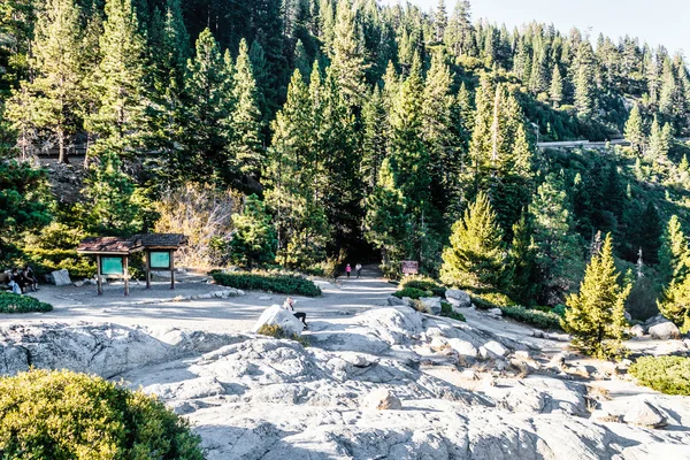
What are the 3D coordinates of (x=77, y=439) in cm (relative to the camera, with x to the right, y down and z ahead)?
(-329, 258, 587)

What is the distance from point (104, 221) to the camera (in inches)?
1015

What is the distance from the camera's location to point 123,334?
42.2 feet

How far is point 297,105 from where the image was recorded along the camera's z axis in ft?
124

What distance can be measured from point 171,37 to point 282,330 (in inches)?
1569

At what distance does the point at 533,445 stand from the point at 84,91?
39957 mm

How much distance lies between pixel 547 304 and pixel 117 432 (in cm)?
4212

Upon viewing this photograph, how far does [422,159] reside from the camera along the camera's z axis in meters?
44.2

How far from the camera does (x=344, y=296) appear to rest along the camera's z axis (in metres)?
27.4

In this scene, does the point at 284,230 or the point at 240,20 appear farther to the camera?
the point at 240,20

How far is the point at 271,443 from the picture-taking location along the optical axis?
8258 millimetres

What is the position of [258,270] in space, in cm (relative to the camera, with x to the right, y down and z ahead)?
(-515, 242, 2831)

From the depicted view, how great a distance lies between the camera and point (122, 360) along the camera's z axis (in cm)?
1220

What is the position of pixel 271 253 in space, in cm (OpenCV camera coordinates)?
(-472, 152, 3081)

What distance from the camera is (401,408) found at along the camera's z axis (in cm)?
1133

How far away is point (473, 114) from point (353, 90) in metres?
17.4

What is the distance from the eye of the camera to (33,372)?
695cm

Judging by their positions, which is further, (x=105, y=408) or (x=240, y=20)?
(x=240, y=20)

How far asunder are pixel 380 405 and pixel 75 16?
145ft

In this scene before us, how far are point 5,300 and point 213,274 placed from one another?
10231 millimetres

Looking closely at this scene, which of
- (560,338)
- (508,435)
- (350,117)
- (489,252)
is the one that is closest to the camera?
(508,435)

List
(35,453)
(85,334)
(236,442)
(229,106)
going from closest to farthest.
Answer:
(35,453)
(236,442)
(85,334)
(229,106)

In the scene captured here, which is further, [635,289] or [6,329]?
[635,289]
